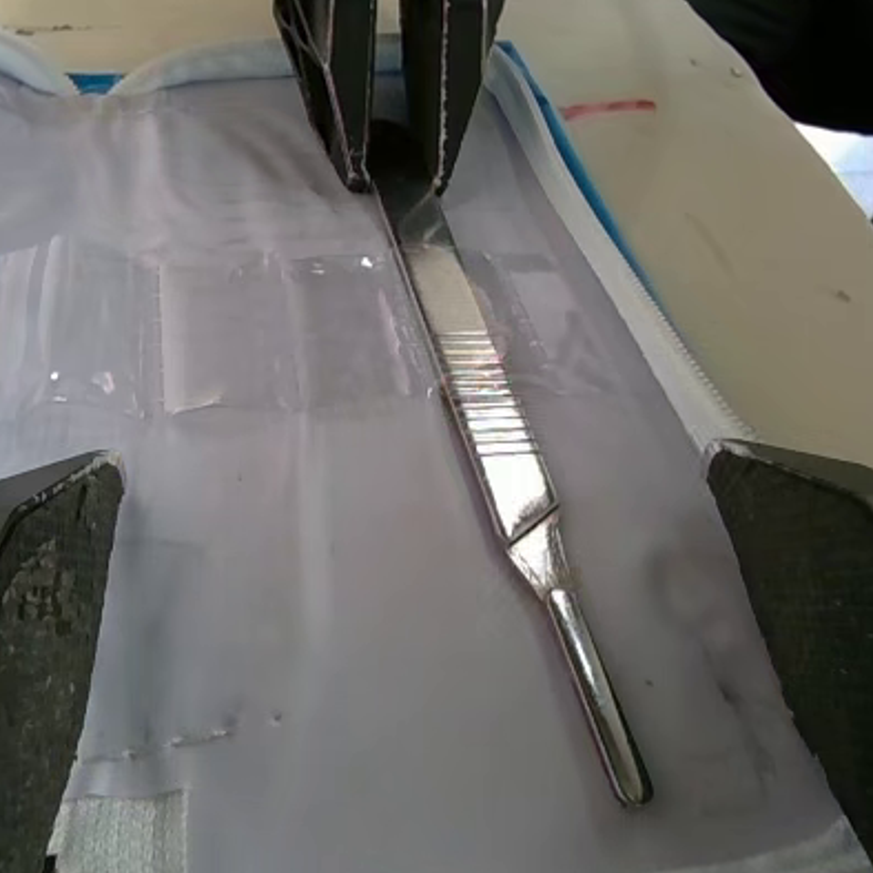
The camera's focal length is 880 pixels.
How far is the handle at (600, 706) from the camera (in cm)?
8.3
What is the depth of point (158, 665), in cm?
8.9
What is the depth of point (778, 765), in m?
0.083
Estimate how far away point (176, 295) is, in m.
0.123
